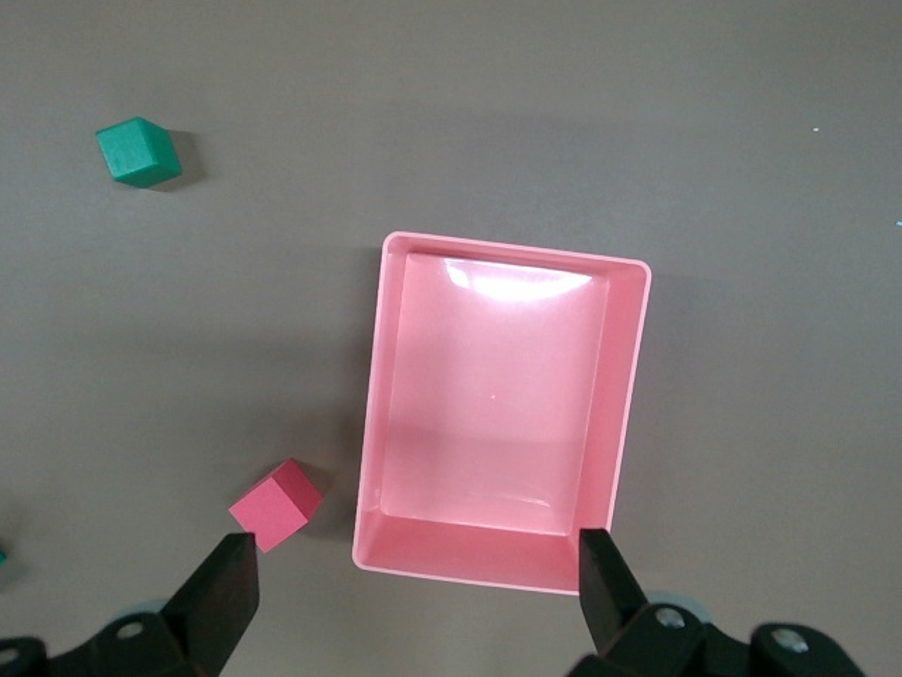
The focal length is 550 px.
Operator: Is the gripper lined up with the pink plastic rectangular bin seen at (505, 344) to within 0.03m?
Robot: No
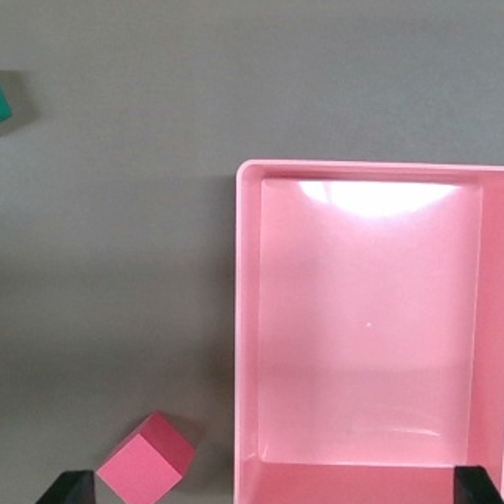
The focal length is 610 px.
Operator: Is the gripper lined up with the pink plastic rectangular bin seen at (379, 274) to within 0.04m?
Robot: No
